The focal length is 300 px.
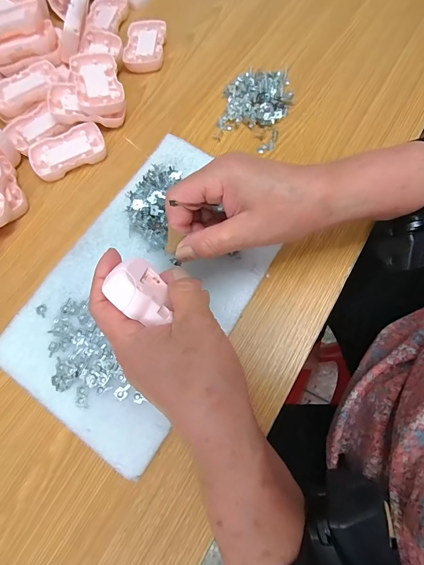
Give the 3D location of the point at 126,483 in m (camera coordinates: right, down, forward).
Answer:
(-0.070, 0.165, 0.248)

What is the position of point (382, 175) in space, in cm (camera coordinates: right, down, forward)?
(12.1, -7.6, 21.5)

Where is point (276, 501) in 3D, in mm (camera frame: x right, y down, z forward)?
(36, 121, 167)

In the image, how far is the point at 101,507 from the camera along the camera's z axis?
0.794ft

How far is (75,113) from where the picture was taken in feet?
1.201

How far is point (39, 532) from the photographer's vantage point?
24.1 centimetres

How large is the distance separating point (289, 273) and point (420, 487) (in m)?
0.189

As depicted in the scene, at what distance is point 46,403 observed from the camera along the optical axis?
26.7 cm

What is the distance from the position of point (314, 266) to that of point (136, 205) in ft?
0.633

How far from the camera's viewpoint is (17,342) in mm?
289

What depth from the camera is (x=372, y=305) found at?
1.423 ft

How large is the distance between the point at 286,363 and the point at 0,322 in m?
0.280

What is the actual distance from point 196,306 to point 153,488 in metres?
0.162

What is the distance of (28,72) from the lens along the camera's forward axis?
1.307ft

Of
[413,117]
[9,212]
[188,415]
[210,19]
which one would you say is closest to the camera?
[188,415]

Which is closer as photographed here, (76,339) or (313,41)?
(76,339)

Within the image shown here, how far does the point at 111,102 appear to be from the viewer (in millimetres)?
366

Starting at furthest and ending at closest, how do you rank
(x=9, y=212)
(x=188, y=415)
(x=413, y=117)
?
(x=413, y=117), (x=9, y=212), (x=188, y=415)

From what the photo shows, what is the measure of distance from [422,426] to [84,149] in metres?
0.440

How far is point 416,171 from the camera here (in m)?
0.216

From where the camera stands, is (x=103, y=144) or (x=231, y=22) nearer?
(x=103, y=144)

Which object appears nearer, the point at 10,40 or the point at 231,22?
the point at 10,40

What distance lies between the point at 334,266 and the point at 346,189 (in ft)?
0.345
